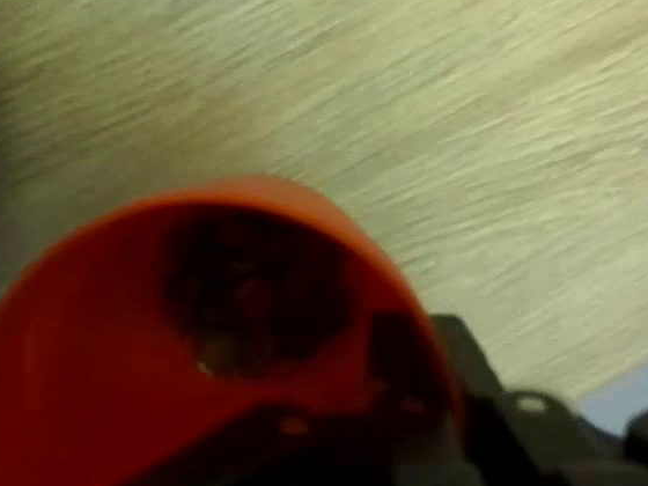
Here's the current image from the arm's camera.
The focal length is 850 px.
Estimate depth: the spot at (509, 413).
(A) 2.7 inches
(B) 5.1 inches
B
What's the distance to the spot at (395, 222) from the camera position?
(A) 5.9 inches
(B) 11.4 inches
(C) 43.5 inches
(D) 22.3 inches
B
Guess how far the spot at (544, 455) is from the lens.
(A) 2.4 inches
(B) 8.8 inches
(C) 4.6 inches
(D) 17.0 inches
C
